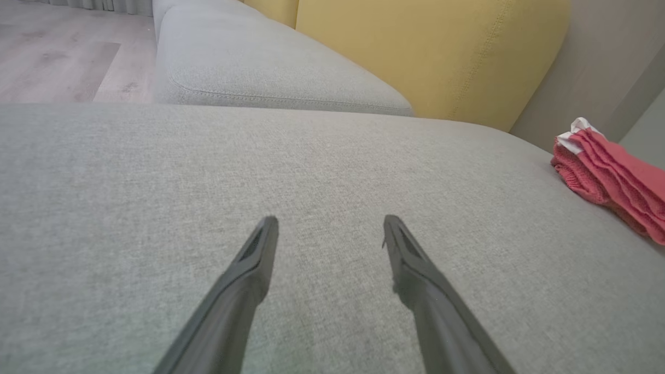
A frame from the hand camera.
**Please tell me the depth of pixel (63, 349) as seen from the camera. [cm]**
7.9 cm

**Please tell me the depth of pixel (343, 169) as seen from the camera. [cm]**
21.1 cm

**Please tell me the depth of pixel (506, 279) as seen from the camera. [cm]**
15.6 cm

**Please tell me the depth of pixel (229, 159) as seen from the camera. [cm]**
18.7 cm

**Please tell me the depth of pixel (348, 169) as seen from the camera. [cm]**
21.3 cm

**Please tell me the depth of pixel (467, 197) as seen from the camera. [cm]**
22.2 cm

